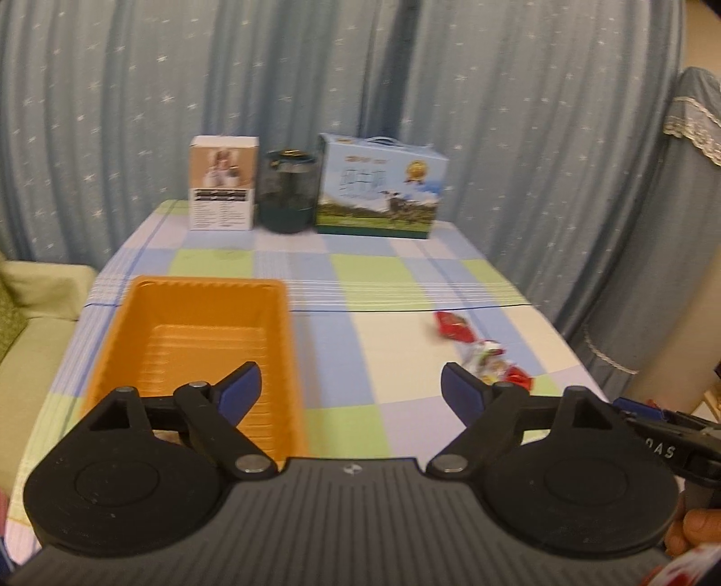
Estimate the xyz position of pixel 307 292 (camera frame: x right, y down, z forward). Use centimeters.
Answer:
(-7.3, 1.1, 54.7)

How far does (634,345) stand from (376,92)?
4.625 ft

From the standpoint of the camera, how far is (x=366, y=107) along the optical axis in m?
0.74

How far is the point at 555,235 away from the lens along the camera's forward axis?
1152mm

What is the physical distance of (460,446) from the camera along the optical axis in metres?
0.07

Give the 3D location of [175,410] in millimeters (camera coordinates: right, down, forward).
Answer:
(-51, 36, 83)

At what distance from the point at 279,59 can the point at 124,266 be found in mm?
633

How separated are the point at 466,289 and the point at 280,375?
1.430 feet

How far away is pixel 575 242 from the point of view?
112.6cm

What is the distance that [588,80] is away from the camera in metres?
0.80

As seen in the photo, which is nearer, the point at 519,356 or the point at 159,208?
the point at 519,356

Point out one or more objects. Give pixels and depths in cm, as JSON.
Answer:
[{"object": "orange tray", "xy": [280, 325], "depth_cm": 38.5}]

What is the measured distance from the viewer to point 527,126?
88.1 centimetres

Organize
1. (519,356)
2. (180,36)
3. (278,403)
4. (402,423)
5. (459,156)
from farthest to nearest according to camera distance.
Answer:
(459,156) → (180,36) → (519,356) → (402,423) → (278,403)

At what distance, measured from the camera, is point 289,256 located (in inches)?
24.79

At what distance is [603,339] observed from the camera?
1.16 m

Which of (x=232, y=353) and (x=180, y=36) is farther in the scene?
(x=180, y=36)

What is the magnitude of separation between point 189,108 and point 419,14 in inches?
24.72
